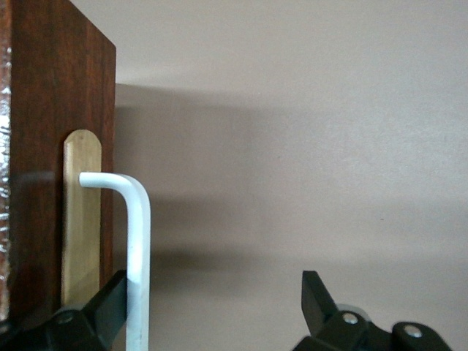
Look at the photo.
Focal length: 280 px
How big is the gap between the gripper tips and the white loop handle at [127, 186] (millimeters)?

~77 mm.

